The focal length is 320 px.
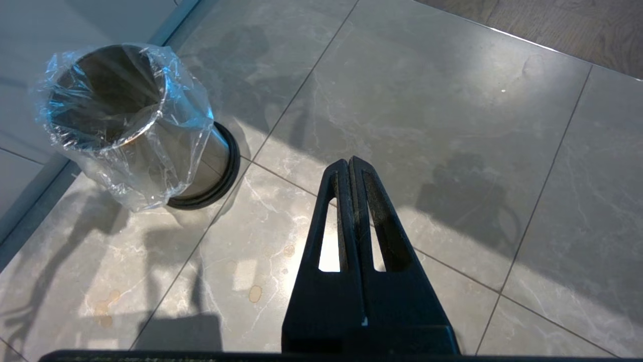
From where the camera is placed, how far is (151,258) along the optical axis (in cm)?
69.7

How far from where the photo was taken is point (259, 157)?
0.747m

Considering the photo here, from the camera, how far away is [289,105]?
77.9 cm

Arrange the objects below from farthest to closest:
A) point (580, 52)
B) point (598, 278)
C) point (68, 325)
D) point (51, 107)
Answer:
point (580, 52), point (68, 325), point (598, 278), point (51, 107)

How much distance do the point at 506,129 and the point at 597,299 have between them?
37.0 centimetres

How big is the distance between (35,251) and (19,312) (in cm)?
13.0

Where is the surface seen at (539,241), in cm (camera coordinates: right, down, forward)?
(42.8, 11.8, 63.7)

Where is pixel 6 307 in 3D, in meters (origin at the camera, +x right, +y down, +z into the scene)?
(-0.689, 0.274, 0.695)

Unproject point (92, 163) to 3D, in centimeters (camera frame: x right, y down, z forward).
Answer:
(-34.6, -2.8, 47.8)

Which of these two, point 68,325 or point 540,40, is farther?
point 540,40

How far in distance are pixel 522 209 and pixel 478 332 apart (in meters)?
0.258

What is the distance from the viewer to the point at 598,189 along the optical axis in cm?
65.8

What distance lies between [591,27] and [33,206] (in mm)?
1391

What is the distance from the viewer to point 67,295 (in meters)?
0.690

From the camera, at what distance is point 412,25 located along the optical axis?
32.12 inches

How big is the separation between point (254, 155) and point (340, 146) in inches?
7.85

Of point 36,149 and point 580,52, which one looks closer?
point 36,149

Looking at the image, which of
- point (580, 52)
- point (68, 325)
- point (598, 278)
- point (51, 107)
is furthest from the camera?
point (580, 52)

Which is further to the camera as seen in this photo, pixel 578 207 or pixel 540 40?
pixel 540 40

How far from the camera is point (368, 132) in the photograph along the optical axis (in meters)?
0.740

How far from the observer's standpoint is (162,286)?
677 millimetres

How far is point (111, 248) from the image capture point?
2.337ft

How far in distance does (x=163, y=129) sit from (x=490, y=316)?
0.660 m
